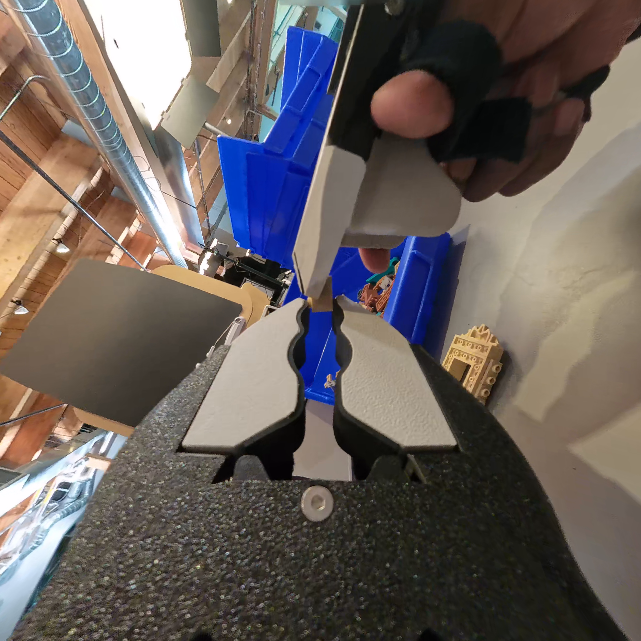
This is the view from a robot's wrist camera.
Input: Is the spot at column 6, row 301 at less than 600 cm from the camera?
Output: yes
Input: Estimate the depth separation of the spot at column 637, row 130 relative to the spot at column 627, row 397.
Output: 3.9 cm
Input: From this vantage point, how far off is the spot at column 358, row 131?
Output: 8.7 cm
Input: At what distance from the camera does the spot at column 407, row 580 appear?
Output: 4.1 cm
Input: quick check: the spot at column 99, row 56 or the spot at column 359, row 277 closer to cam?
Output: the spot at column 359, row 277
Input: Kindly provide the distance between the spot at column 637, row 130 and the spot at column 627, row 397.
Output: 15.4 cm
